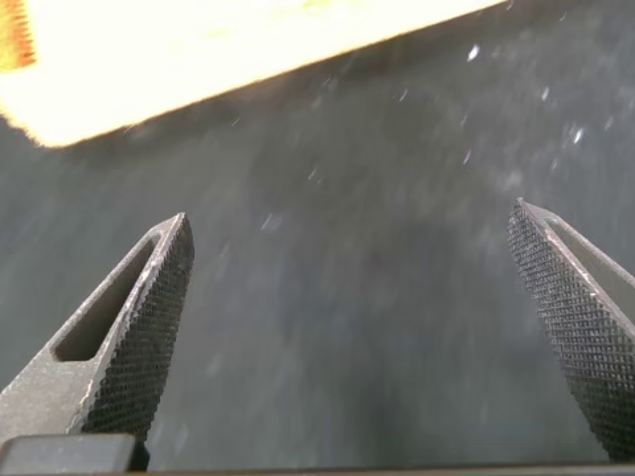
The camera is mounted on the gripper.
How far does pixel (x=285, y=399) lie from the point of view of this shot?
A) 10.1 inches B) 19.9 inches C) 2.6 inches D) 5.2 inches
A
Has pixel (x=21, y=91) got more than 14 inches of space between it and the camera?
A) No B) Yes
A
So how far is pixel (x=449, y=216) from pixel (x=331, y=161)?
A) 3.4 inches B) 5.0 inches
A
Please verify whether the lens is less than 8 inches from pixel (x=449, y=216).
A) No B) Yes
A
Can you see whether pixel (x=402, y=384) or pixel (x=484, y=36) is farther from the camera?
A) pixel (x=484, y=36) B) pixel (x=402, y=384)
A
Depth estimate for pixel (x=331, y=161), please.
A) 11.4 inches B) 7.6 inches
A
